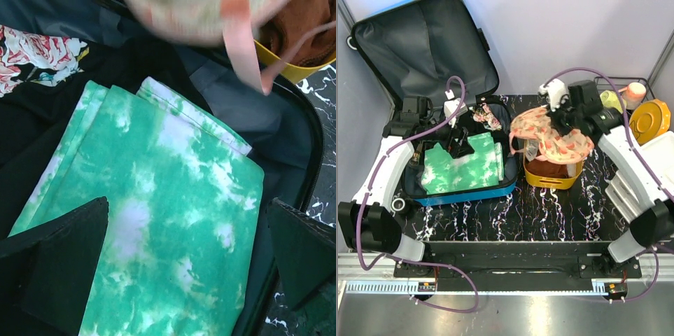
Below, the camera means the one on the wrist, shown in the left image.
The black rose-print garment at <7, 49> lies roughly 0.274 m from the fingertips.
